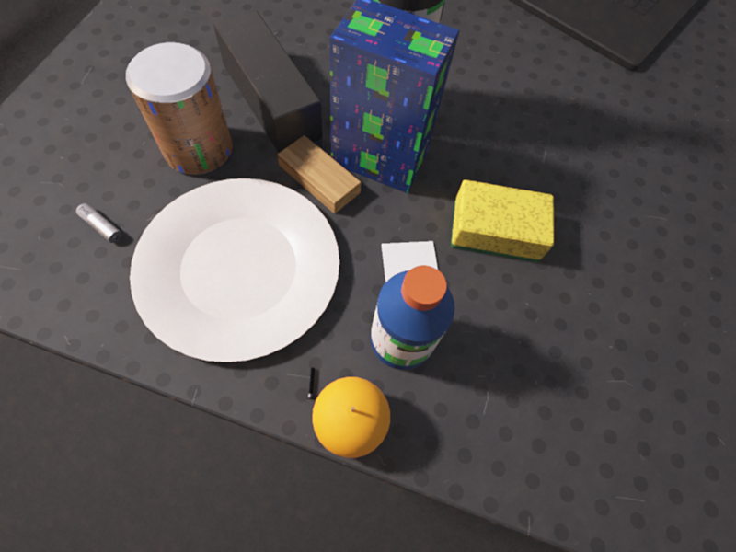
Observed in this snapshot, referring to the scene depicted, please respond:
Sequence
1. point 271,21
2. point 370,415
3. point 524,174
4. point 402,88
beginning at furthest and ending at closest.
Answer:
point 271,21 > point 524,174 > point 402,88 > point 370,415

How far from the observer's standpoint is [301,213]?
48.1 cm

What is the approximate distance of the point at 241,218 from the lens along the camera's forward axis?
484 mm

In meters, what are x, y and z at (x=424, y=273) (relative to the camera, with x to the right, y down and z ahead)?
(0.040, -0.002, 0.334)

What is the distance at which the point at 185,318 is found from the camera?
1.404ft

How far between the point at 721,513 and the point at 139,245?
0.569 meters

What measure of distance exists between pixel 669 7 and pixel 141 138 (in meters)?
0.731

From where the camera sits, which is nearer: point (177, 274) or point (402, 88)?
point (402, 88)

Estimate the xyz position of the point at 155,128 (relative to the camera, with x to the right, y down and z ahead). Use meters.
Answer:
(-0.201, -0.140, 0.446)

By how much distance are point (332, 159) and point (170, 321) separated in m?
0.231

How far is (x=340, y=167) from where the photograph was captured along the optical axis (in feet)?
1.639

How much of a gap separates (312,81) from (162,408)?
0.992 meters

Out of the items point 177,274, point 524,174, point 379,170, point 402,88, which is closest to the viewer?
point 402,88

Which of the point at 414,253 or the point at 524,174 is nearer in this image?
the point at 414,253

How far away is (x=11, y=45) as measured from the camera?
1741 mm

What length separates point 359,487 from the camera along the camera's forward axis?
1.177 meters

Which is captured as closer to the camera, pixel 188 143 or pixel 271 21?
pixel 188 143

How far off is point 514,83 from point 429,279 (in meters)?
0.391

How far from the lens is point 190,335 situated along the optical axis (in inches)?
16.53

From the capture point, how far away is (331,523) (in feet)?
3.734

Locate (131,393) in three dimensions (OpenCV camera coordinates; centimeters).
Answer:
(-62.4, 30.9, 123.8)

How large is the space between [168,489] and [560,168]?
3.719ft

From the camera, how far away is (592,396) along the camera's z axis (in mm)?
431
